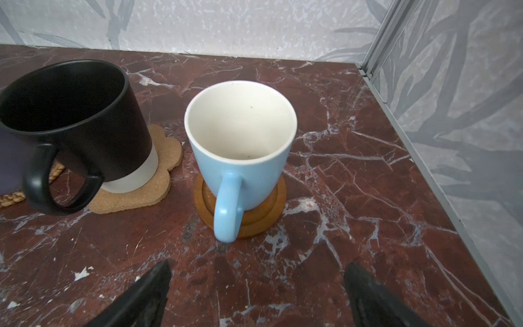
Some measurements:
gripper-closest of the brown saucer coaster at 260,217 and the light blue cup at 240,121: The brown saucer coaster
